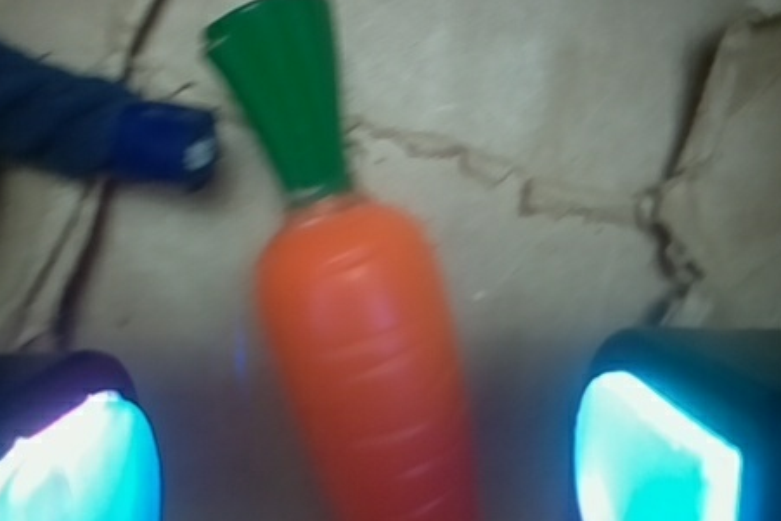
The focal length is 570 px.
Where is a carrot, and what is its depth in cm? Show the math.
Location: (350, 291)
Edge pixels: (261, 323), (439, 276)
Apparent span = sqrt((439 - 261)^2 + (323 - 276)^2) = 184 px
Real span: about 2.9 cm
Distance from the camera = focal length * real span / apparent span = 570 * 2.9 / 184 = 9.0 cm
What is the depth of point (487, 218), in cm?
10.3
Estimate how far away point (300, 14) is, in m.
0.083
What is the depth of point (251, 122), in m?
0.086
